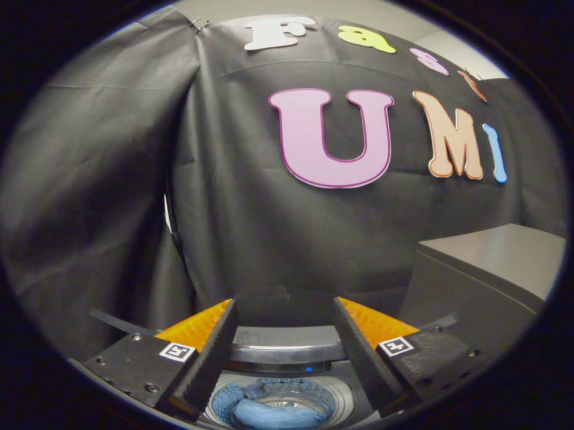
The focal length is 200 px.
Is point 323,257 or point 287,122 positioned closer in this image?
point 287,122

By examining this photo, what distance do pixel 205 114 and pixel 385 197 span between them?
505 millimetres

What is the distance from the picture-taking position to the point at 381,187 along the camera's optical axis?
425 millimetres

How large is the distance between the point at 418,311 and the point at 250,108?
0.58 m

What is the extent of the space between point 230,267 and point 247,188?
0.742 feet

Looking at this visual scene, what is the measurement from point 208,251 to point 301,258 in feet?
0.72

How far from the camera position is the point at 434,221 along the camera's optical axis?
42.9cm

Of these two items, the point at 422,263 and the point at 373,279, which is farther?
the point at 373,279

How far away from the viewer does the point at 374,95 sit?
14.33 inches

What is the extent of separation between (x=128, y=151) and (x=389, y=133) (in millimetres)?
554

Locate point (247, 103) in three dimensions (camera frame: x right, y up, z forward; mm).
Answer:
(-98, 325, 413)

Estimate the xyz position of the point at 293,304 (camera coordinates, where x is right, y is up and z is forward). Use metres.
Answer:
(0.019, -0.284, 0.491)

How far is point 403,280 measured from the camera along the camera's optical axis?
1.515 feet

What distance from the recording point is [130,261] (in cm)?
25.8

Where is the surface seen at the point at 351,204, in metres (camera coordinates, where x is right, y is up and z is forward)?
(0.151, 0.029, 0.440)

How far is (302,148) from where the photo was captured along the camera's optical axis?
422mm

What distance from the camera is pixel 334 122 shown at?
40.2 cm

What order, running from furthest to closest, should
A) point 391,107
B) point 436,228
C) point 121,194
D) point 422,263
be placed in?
1. point 436,228
2. point 391,107
3. point 121,194
4. point 422,263

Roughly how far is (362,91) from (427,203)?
14.62 inches

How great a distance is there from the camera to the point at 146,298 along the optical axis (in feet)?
0.90

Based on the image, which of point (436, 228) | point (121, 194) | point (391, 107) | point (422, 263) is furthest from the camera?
point (436, 228)

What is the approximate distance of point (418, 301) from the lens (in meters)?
0.21
